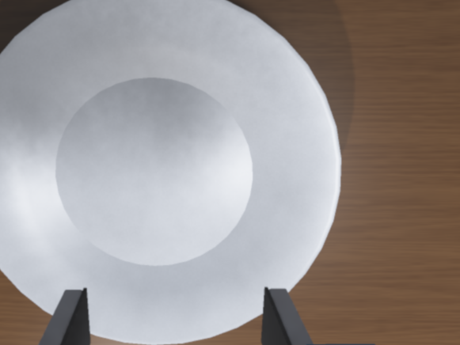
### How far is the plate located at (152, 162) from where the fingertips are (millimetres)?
about 112 millimeters

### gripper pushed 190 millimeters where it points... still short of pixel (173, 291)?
no

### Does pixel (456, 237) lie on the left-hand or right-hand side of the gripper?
right

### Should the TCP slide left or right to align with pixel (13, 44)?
left

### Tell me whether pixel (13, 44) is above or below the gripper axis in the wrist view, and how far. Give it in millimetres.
up: 88 millimeters

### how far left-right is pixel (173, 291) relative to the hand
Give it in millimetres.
left: 1 millimeter

